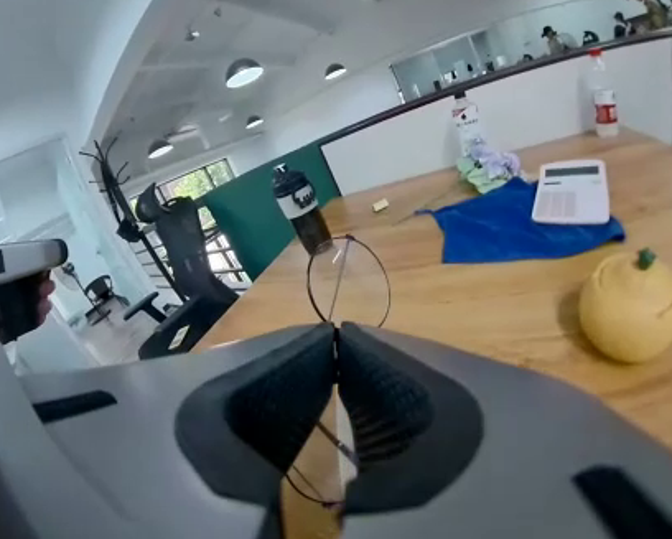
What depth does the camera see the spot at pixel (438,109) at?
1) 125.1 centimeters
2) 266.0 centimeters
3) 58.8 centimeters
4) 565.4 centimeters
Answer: 3) 58.8 centimeters
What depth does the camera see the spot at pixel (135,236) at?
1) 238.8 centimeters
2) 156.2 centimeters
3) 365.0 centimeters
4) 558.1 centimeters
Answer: 2) 156.2 centimeters
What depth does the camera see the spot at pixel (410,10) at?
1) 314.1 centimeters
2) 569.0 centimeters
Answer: 1) 314.1 centimeters
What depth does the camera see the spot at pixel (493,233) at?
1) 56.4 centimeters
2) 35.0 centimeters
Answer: 2) 35.0 centimeters
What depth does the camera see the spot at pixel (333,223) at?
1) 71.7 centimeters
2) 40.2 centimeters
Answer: 1) 71.7 centimeters
